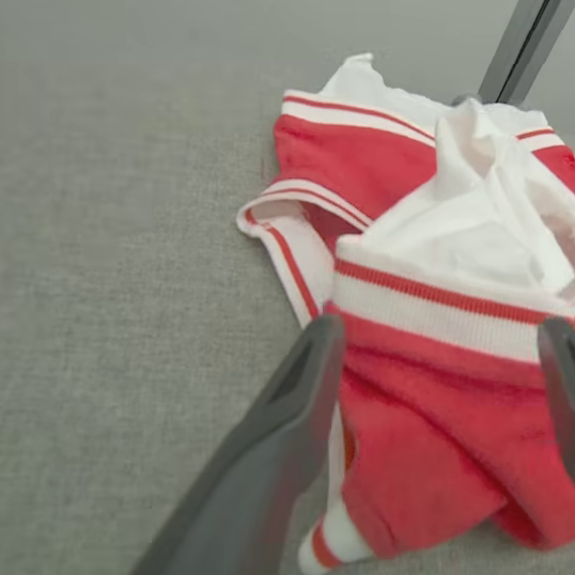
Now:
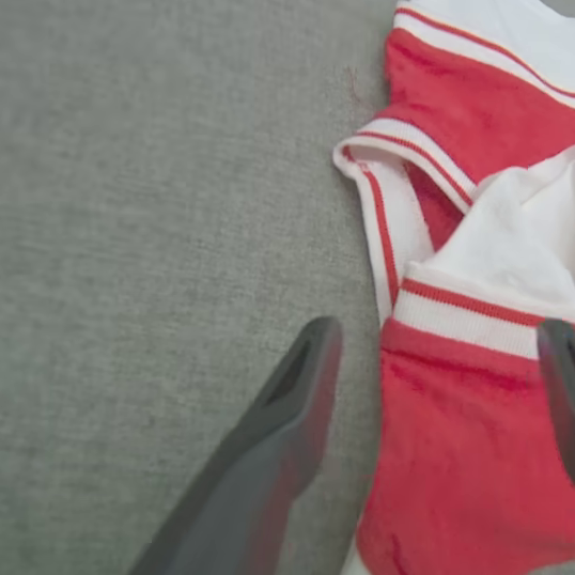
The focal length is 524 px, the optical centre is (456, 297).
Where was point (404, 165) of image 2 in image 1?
moved
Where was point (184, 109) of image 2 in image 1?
[106, 478]
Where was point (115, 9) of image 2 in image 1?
[22, 355]
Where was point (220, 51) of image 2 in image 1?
[151, 375]
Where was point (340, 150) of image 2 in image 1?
moved
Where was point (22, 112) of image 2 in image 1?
out of view
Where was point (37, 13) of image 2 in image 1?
out of view
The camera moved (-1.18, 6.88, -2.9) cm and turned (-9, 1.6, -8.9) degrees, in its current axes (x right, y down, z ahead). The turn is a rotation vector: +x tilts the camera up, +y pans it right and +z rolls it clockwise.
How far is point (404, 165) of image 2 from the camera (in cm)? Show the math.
Same point in image 1: it moved, so can't triangulate
Depth ≈ 18.1 cm
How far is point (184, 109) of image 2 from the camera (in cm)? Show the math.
Same point in image 1: (106, 478)
Lens distortion: too large to triangulate
Depth ≈ 16.0 cm
